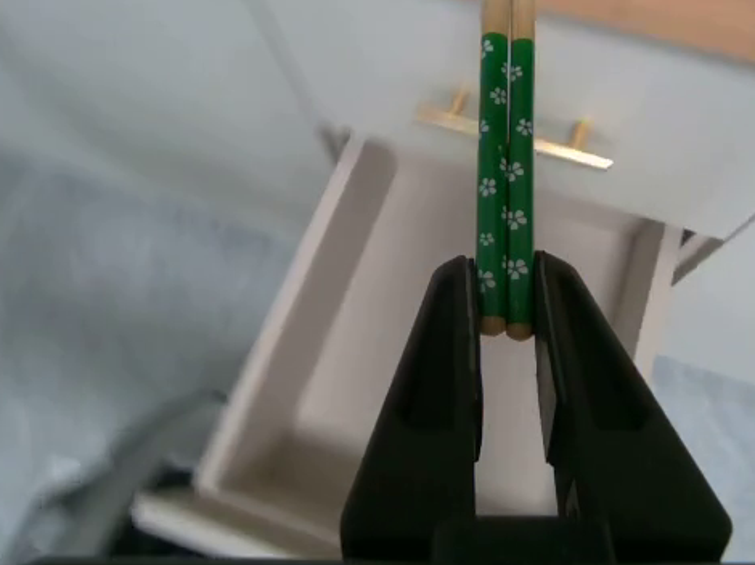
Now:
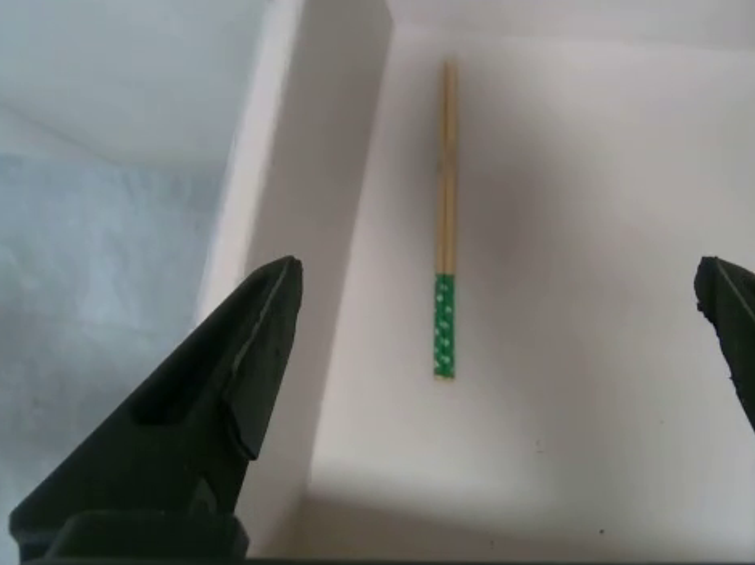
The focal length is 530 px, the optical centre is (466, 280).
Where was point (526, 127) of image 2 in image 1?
[458, 242]
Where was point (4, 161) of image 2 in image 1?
[85, 176]
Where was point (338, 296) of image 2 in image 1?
[331, 318]
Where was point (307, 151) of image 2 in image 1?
[336, 240]
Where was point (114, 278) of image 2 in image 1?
[151, 280]
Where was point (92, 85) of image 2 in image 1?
[202, 162]
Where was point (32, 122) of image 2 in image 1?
[140, 166]
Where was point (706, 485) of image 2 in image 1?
[521, 464]
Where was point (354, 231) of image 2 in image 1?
[348, 283]
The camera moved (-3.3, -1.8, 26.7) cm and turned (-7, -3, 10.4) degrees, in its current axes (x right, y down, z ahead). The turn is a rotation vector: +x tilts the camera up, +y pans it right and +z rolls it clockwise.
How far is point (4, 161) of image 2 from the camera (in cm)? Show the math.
Match in image 1: (85, 176)
Lens distortion: small
Without the rotation = (85, 176) rotated by (7, 3, -10.4) degrees = (99, 180)
Disparity in x = 99 − 4 = 95 px
Pixels from centre = 99 − 466 = -367 px
Depth = (focal length × move right − pixels from centre × move ahead) / disparity = (530 × (-3.3) − (-367) × 26.7) / 95 = (-1749 − (-9798.9)) / 95 = 8049.9 / 95 = 84.7 cm
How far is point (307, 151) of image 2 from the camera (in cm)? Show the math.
Match in image 1: (336, 240)
Lens distortion: small
Without the rotation = (336, 240) rotated by (7, 3, -10.4) degrees = (352, 197)
Disparity in y = 197 − 151 = 46 px
Pixels from centre = 197 − 280 = -83 px
Depth = (focal length × move down − pixels from centre × move ahead) / disparity = (530 × (-1.8) − (-83) × 26.7) / 46 = (-954 − (-2216.1)) / 46 = 1262.1 / 46 = 27.4 cm
